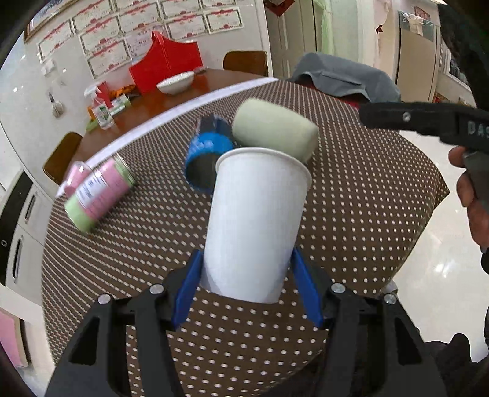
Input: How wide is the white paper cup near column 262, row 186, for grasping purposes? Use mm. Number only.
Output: 55
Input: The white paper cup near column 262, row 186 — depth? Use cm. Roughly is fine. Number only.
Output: 10
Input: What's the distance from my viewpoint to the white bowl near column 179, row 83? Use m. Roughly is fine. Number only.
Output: 0.59
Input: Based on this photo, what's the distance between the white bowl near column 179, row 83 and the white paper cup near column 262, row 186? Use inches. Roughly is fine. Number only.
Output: 28
